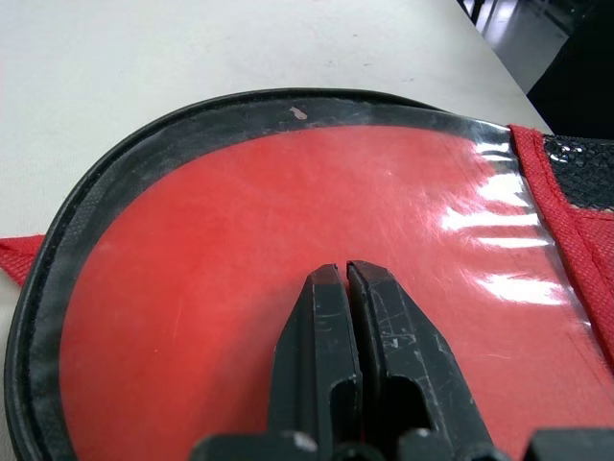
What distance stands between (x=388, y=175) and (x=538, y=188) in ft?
0.17

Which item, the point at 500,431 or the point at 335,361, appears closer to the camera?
the point at 335,361

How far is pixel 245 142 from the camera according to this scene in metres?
0.13

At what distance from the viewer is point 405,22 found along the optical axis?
10.03 inches

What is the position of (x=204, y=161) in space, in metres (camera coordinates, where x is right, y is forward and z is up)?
(-0.034, 0.127, 0.024)

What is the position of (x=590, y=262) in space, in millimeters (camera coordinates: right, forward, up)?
(87, 115, -9)

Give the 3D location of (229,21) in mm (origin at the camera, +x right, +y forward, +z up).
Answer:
(-48, 235, 132)

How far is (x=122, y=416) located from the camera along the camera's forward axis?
83 millimetres

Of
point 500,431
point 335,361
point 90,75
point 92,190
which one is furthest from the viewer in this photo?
point 90,75

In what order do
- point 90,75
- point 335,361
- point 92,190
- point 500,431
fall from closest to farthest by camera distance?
point 335,361
point 500,431
point 92,190
point 90,75

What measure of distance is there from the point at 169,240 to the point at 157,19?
187mm

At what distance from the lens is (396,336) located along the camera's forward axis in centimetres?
6.7

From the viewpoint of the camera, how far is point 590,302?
108mm

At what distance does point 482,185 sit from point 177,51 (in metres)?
0.17

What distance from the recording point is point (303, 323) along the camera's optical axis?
0.247 ft

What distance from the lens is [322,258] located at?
4.41 inches

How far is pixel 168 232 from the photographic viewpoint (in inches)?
4.39

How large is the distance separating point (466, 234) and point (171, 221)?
0.302 feet

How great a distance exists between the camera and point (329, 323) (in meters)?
0.07

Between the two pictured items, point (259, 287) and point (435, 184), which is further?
point (435, 184)

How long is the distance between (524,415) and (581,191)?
0.272 ft

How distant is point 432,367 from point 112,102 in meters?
0.18
